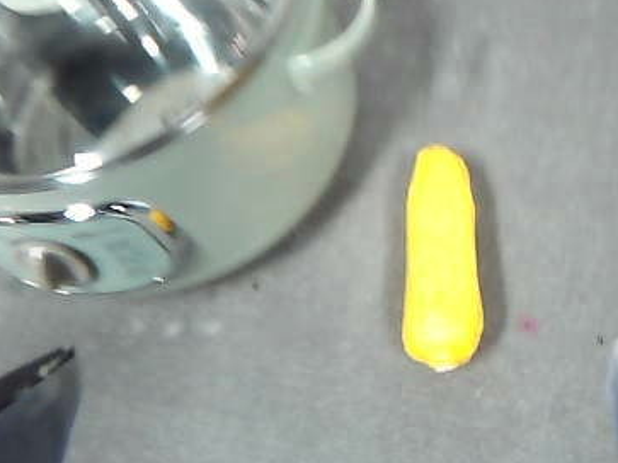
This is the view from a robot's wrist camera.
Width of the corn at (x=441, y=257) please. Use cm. I'd estimate 3.9 centimeters.
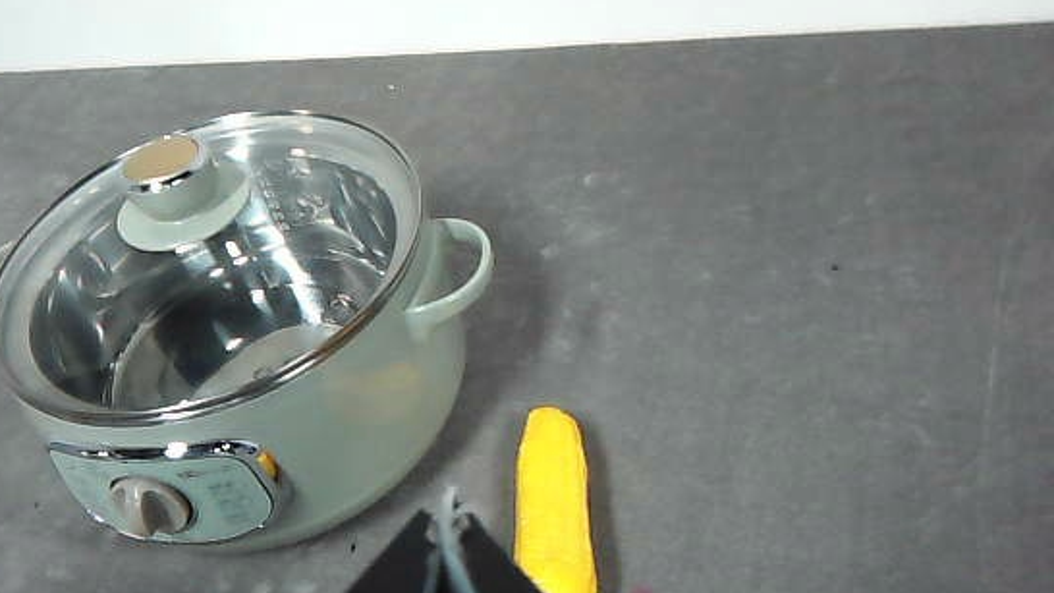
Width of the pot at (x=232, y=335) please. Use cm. I'd estimate 21.6 centimeters.
